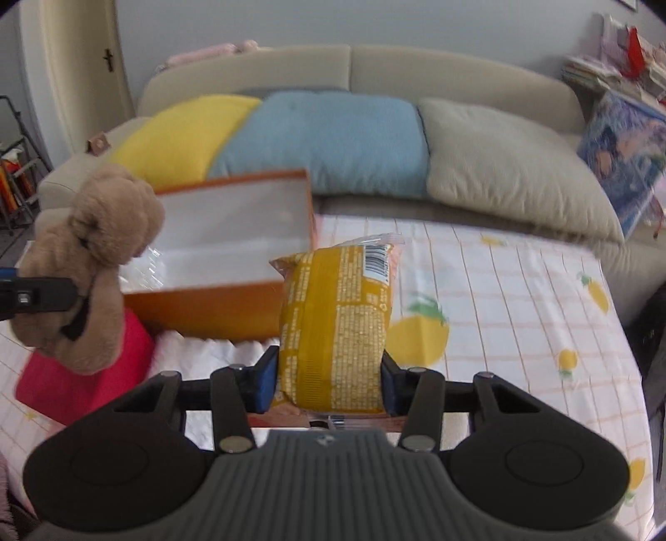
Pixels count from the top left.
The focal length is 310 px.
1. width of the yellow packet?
Approx. 4.7 centimeters.
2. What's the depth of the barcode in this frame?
Approx. 14.5 centimeters.
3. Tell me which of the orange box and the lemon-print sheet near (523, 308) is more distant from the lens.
The orange box.
